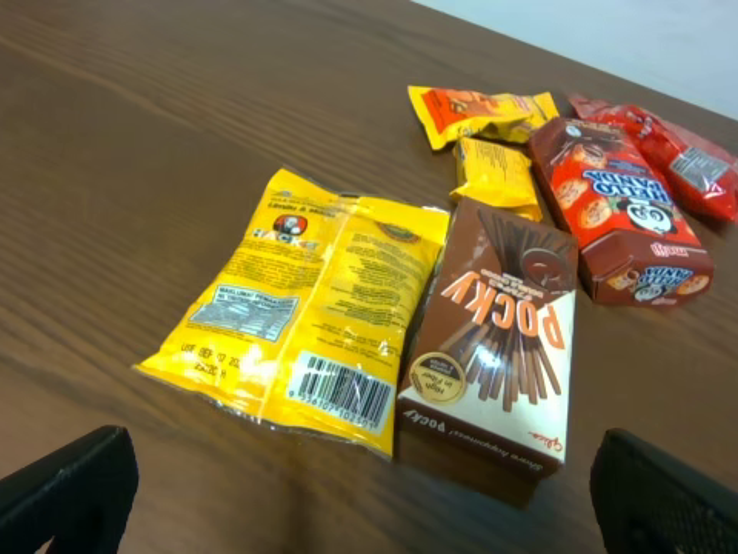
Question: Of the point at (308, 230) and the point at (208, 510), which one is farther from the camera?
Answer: point at (308, 230)

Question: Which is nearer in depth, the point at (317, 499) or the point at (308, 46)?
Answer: point at (317, 499)

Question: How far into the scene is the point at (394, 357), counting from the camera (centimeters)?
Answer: 22.0

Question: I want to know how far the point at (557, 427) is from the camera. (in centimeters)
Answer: 21.7

